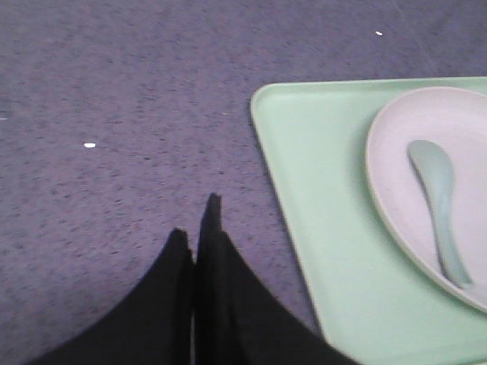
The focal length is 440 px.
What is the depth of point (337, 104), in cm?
43.6
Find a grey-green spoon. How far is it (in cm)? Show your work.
Position in the image: (432, 164)
Edges: (424, 140), (466, 287)
Size in pixels = sqrt((466 - 424)**2 + (287 - 140)**2) = 153 px
Physical size ~ 13.1 cm
Depth = focal length * physical size / size in pixels = 440 * 13.1 / 153 = 37.7 cm
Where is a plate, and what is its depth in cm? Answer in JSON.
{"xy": [447, 116], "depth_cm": 43.4}
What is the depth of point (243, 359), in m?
0.065
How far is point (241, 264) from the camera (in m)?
0.100
